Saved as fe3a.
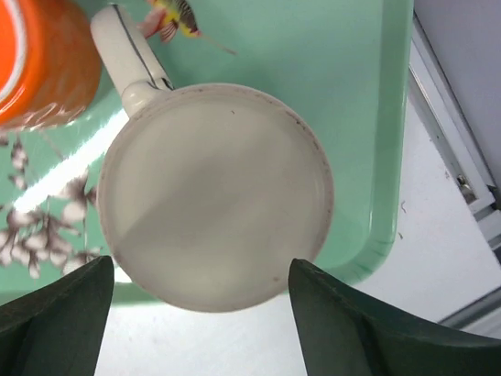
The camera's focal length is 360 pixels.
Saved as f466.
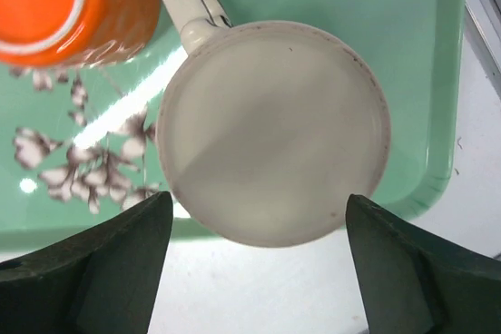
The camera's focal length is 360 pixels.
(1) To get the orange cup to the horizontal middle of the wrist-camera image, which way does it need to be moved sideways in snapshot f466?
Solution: Right.
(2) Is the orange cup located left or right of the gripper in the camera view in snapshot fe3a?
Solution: Left.
